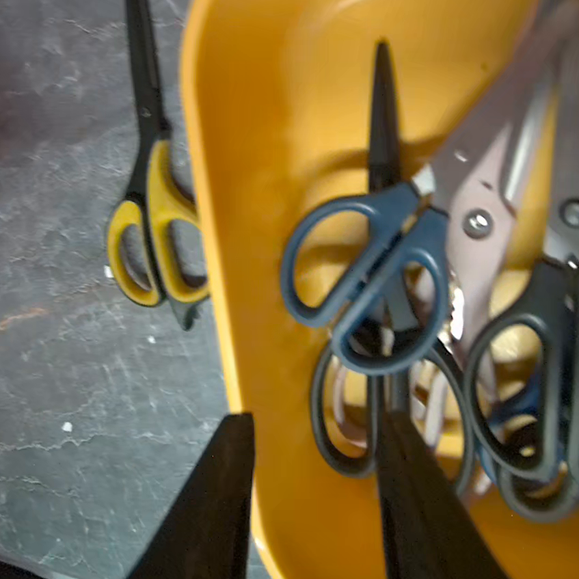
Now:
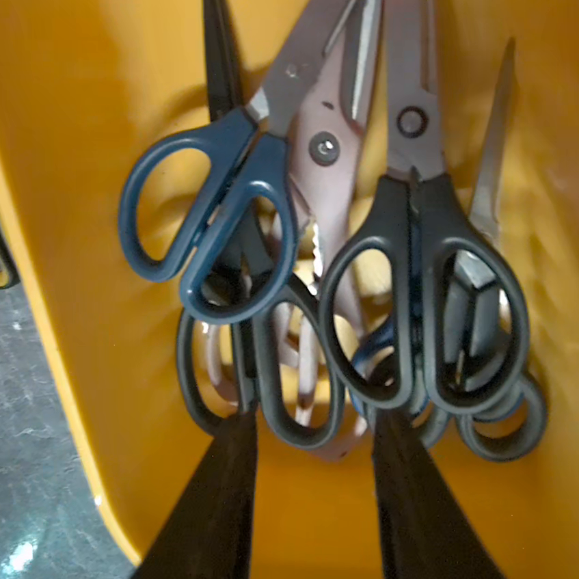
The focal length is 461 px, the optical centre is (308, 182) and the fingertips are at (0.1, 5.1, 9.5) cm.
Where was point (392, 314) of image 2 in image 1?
[537, 389]
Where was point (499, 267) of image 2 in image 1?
out of view
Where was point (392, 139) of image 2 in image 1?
[552, 225]
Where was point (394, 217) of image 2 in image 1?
[551, 300]
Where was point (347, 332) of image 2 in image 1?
[482, 396]
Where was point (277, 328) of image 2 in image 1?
[409, 380]
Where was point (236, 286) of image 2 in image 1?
[376, 338]
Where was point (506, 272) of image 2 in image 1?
out of view
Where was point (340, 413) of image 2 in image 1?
[470, 470]
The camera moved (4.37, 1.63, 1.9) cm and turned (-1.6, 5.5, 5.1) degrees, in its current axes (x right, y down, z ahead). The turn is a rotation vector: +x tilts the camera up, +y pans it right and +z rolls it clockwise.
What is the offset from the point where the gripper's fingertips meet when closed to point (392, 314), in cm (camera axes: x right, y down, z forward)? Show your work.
Same point in image 1: (537, 389)
Lens distortion: small
Corrected for the turn = (537, 389) rotated by (1.6, -5.5, -5.1) degrees = (498, 347)
Shift in x = 498 − 392 = 106 px
Pixels from centre = 498 − 308 = 190 px
Depth = (focal length × move right − pixels from centre × move ahead) ÷ shift = (461 × 4.37 − 190 × 1.9) ÷ 106 = (2014.57 − 361) ÷ 106 = 1653.57 ÷ 106 = 15.6 cm
Right of the camera ≈ 2.9 cm
Down from the camera ≈ 4.2 cm
From the fingertips = (right, down, depth) − fingertips = (2.9, 4.2, 15.6) − (0.1, 5.1, 9.5) = (2.8, -0.9, 6.1) cm
Is that point where the fingertips would close? no
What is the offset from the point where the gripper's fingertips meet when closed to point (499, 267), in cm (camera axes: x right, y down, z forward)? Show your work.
Same point in image 1: out of view, so can't triangulate
Depth ≈ 14.7 cm
Right of the camera ≈ 6.1 cm
Down from the camera ≈ 2.5 cm
From the fingertips = (right, down, depth) − fingertips = (6.1, 2.5, 14.7) − (0.1, 5.1, 9.5) = (6.0, -2.6, 5.2) cm
Is that point where the fingertips would close? no
